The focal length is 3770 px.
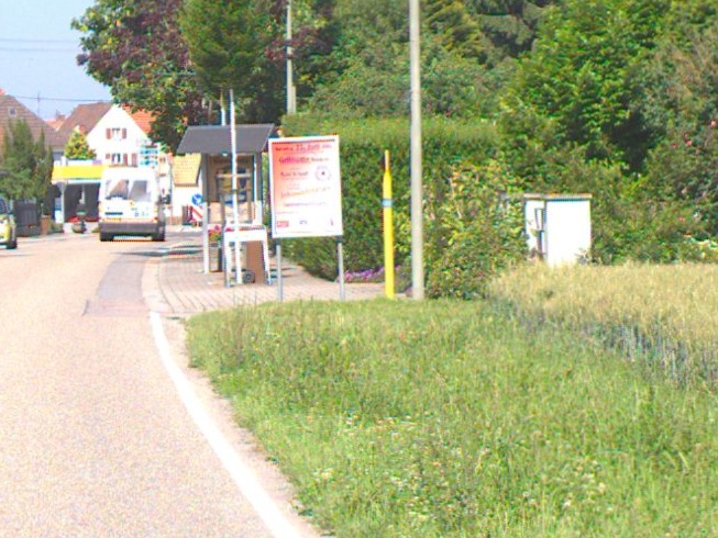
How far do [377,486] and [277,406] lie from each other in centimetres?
743

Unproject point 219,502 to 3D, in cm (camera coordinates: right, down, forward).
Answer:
(-68, 114, 1850)

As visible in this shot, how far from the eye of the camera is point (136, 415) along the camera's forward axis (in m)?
25.2

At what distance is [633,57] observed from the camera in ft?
199

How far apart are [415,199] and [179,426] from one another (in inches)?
1374

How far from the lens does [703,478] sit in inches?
661

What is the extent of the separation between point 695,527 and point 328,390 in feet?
30.5

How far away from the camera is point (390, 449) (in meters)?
19.2

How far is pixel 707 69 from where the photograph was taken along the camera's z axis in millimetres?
60456

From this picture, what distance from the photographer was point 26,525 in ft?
55.4

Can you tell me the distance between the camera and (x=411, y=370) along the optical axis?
89.3 feet

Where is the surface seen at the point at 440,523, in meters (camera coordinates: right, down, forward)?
(0.33, 1.03, 15.37)

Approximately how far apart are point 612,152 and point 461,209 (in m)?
3.97

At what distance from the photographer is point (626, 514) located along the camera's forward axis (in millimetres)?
15850

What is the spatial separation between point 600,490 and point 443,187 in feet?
140

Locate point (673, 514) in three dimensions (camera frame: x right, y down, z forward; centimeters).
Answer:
(123, 96, 1489)

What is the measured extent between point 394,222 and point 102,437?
3625 cm

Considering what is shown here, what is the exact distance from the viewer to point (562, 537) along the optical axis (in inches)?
554
